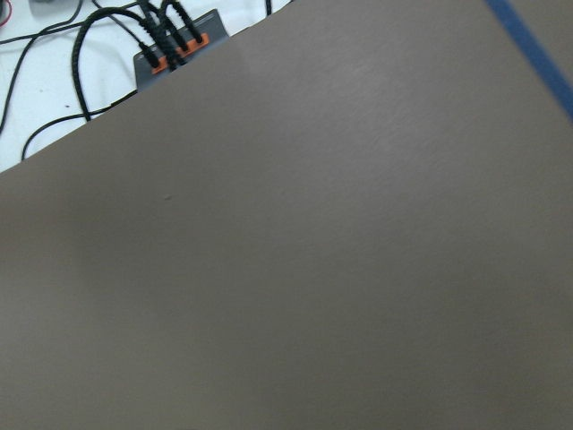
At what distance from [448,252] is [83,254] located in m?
0.216

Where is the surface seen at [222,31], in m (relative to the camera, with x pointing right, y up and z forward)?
(-0.057, 0.159, 0.361)

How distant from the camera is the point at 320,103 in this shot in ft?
0.807

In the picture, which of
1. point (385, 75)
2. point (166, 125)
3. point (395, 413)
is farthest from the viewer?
point (166, 125)

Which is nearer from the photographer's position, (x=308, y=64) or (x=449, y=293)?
(x=449, y=293)

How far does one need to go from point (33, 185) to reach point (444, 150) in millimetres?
264

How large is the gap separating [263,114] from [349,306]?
4.92 inches

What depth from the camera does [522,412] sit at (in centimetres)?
18.5

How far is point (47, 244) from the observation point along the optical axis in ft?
0.879

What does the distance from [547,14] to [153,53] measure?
292 mm

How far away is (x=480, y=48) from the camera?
23.0cm

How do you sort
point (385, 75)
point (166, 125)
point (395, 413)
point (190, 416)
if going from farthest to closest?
1. point (166, 125)
2. point (385, 75)
3. point (190, 416)
4. point (395, 413)

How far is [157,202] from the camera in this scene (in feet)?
0.842

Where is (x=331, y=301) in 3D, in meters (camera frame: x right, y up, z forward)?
(0.023, -0.046, 0.217)

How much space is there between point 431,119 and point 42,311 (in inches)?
10.19

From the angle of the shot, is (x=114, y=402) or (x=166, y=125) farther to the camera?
(x=166, y=125)

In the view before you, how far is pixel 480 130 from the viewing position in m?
0.220

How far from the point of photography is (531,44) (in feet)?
0.736

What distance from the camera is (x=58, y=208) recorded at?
273 millimetres

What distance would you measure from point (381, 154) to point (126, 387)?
0.193 meters

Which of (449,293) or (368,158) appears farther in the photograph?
(368,158)

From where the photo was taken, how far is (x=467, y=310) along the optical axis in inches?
7.89

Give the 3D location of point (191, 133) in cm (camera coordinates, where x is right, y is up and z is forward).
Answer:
(-6.1, 5.0, 26.2)
